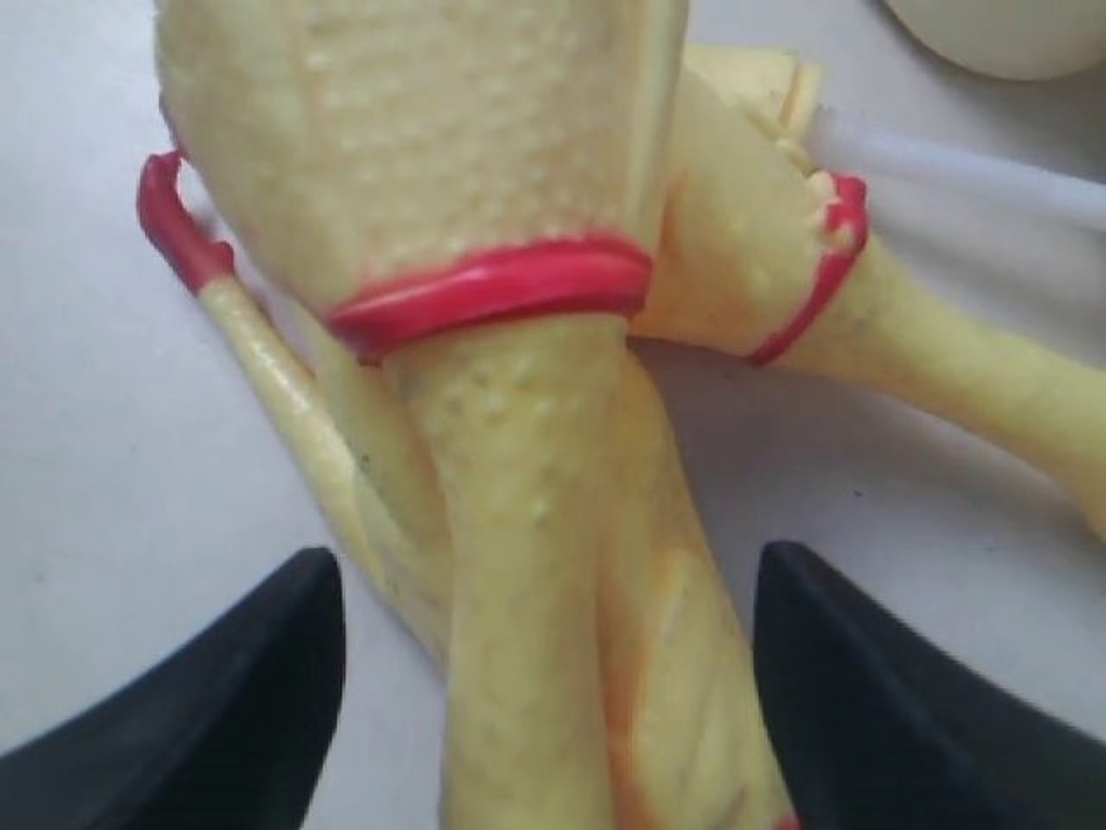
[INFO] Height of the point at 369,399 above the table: 3 in
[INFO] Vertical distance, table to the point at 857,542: 0 in
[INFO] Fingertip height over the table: 4 in
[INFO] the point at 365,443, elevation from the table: 3 in
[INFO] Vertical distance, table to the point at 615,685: 3 in
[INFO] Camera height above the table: 9 in
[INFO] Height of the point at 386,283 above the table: 5 in
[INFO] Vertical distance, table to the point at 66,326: 0 in
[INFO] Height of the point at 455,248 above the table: 5 in
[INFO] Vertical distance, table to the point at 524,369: 5 in
